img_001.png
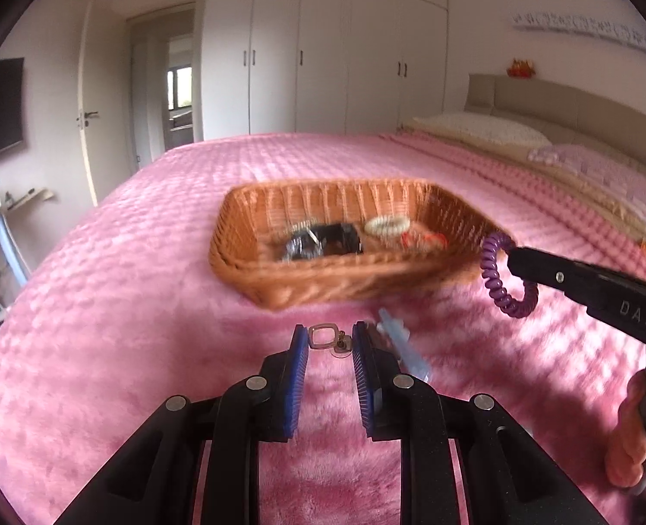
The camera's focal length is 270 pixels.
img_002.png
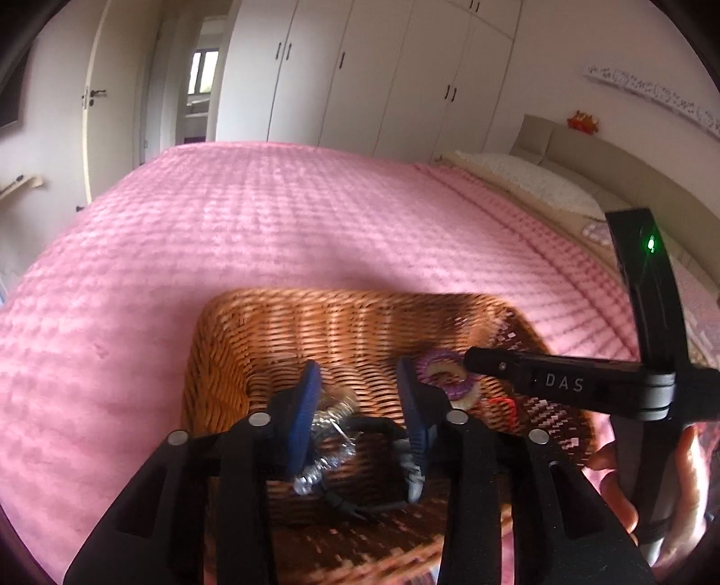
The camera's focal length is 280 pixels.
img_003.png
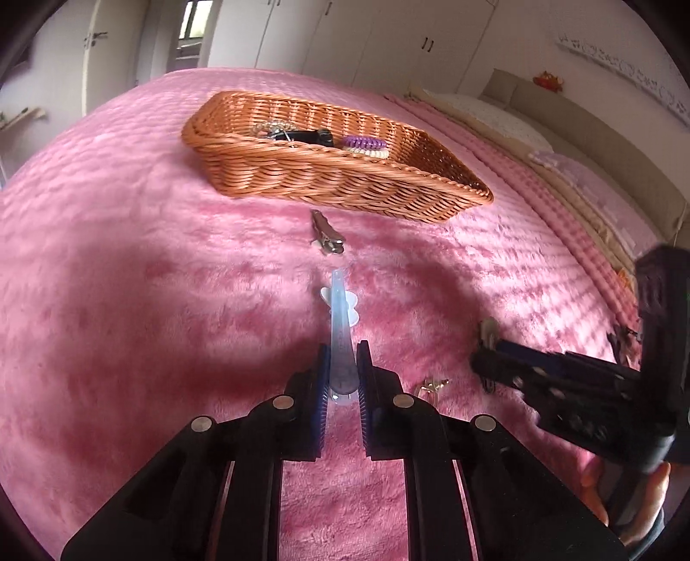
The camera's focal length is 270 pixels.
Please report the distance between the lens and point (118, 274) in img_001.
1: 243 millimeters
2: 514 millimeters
1
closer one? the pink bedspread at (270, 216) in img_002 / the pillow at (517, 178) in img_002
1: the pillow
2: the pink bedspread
2
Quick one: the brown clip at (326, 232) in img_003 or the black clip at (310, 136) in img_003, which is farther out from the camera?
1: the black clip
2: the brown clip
1
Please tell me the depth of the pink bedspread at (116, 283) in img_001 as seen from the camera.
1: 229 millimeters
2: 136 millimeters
1
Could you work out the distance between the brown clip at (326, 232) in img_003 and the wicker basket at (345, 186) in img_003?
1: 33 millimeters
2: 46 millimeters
2
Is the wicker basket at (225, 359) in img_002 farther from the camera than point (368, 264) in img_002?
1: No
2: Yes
1
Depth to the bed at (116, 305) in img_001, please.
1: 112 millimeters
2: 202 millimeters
2
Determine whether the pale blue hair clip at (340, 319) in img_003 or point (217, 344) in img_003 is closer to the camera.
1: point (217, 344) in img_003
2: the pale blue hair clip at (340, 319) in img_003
1
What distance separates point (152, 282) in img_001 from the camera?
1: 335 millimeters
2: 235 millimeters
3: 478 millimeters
2
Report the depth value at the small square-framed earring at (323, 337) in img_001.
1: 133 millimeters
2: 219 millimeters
1
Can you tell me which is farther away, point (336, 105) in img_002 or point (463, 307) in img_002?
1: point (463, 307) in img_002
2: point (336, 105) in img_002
2
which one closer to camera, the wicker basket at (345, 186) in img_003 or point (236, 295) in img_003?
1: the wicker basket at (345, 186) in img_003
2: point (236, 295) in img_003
2
